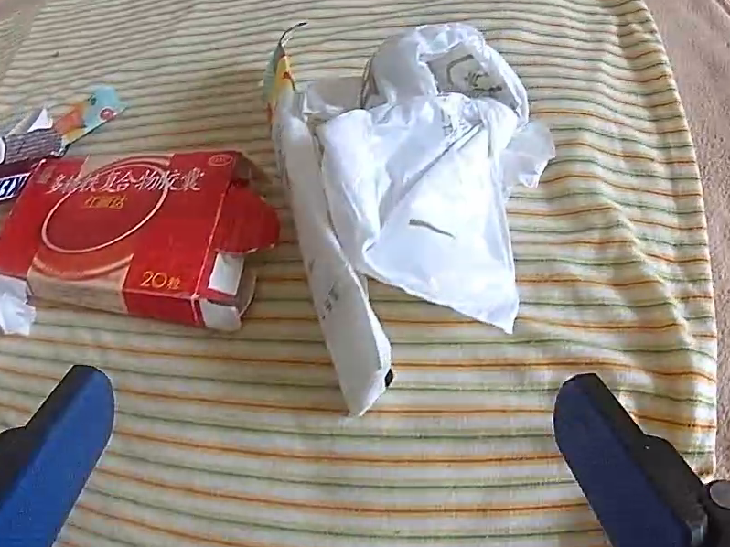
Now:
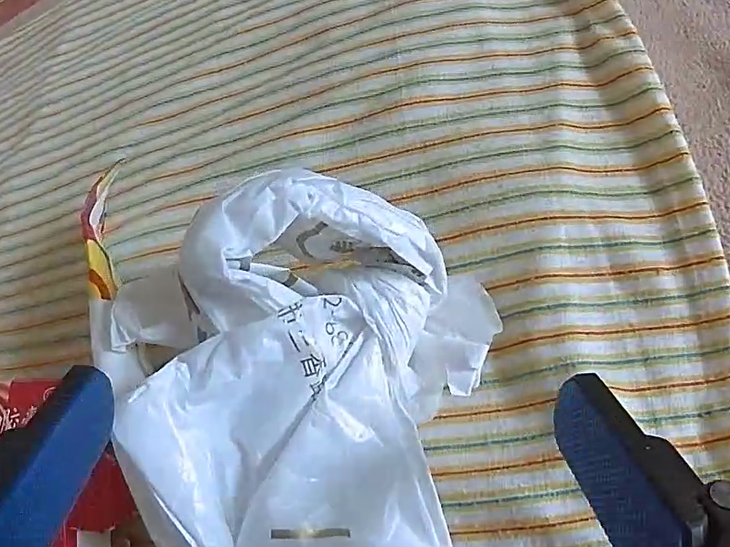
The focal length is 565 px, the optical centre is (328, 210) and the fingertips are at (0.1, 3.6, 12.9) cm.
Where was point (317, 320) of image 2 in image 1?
[456, 107]
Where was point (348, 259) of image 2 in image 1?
[470, 90]
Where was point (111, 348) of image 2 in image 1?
[300, 114]
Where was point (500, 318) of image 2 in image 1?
[553, 153]
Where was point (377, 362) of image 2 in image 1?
[484, 145]
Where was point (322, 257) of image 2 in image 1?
[456, 84]
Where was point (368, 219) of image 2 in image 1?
[495, 61]
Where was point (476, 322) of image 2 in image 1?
[539, 149]
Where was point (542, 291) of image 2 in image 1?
[578, 151]
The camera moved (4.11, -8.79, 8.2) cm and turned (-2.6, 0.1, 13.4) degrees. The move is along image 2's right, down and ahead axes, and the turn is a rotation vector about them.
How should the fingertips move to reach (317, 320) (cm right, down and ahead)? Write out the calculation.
Same point in image 1: (456, 107)
Lens distortion: small
With the camera's turn undone = (456, 107) rotated by (2.6, -0.1, -13.4) degrees = (426, 53)
Shift in y = 53 - 320 = -267 px
Pixels from centre = 53 - 210 = -157 px
Depth = (focal length * move down - pixels from centre * move ahead) / shift = (565 * (-8.79) - (-157) * 8.2) / (-267) = (-4966.35 - (-1287.4)) / (-267) = -3678.95 / (-267) = 13.8 cm
Right of the camera = (x - centre x) * depth / focal length = (317 - 328) * 13.8 / 565 = -0.3 cm
Down from the camera = (y - centre y) * depth / focal length = (320 - 210) * 13.8 / 565 = 2.7 cm
From the fingertips = (right, down, depth) - fingertips = (-0.3, 2.7, 13.8) - (0.1, 3.6, 12.9) = (-0.4, -0.9, 0.9) cm
Between the fingers? maybe
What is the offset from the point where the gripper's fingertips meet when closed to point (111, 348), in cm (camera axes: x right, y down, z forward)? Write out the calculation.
Same point in image 1: (300, 114)
Lens distortion: significant, but it mostly cancels in the depth
With the camera's turn undone = (300, 114) rotated by (2.6, -0.1, -13.4) degrees = (274, 97)
Shift in y = 97 - 348 = -251 px
Pixels from centre = 97 - 210 = -113 px
Depth = (focal length * move down - pixels from centre * move ahead) / shift = (565 * (-8.79) - (-113) * 8.2) / (-251) = (-4966.35 - (-926.6)) / (-251) = -4039.75 / (-251) = 16.1 cm
Right of the camera ≈ -6.7 cm
Down from the camera ≈ 4.2 cm
From the fingertips = (right, down, depth) - fingertips = (-6.7, 4.2, 16.1) - (0.1, 3.6, 12.9) = (-6.8, 0.6, 3.2) cm
Between the fingers? no
